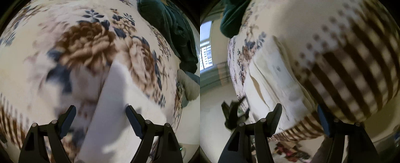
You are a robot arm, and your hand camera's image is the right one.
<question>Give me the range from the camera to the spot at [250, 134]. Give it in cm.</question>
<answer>Approximately 5.6 cm.</answer>
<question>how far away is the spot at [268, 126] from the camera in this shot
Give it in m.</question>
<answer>That's 0.065 m.</answer>
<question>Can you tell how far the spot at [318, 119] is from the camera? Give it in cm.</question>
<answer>Its depth is about 10.2 cm.</answer>
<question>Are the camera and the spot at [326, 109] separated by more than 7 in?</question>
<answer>nope</answer>
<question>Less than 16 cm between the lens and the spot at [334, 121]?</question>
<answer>yep</answer>
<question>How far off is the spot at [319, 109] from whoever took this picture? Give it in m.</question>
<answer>Around 0.091 m.</answer>
